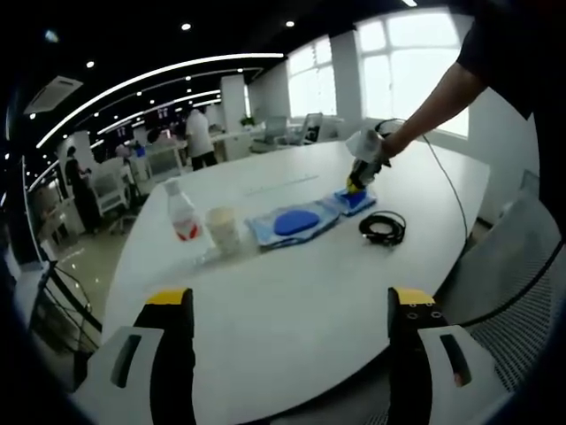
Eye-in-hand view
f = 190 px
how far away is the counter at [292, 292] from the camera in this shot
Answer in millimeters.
274 millimeters.

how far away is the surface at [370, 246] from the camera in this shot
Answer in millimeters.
346 millimeters.

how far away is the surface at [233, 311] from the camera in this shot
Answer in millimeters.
247 millimeters.

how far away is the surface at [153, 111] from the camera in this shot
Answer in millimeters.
2114 millimeters.

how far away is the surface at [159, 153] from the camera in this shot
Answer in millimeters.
1767 millimeters.

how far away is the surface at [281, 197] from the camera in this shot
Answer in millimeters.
577 millimeters.

